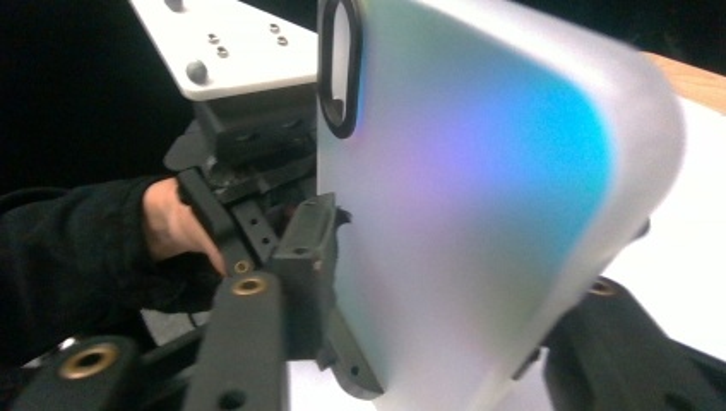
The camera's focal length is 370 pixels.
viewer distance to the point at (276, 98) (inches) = 5.3
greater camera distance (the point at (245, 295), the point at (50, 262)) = point at (50, 262)
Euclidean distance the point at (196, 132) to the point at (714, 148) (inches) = 16.5
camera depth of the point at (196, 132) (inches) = 6.5
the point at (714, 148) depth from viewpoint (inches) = 12.9
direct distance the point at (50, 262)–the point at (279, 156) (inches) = 7.4
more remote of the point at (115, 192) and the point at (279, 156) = point at (115, 192)
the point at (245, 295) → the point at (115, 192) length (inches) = 8.8
